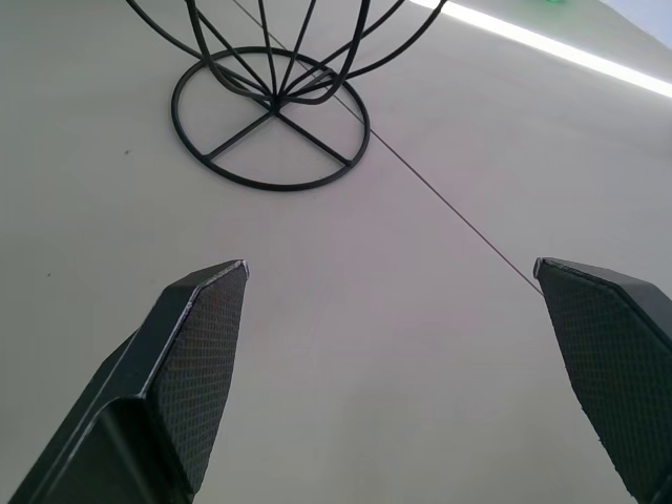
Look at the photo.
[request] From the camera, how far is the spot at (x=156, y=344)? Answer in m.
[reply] 0.063 m
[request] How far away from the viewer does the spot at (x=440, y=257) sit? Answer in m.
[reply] 0.272 m
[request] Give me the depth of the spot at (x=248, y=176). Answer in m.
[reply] 0.268 m
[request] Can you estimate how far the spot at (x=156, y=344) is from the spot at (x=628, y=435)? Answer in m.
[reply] 0.078 m
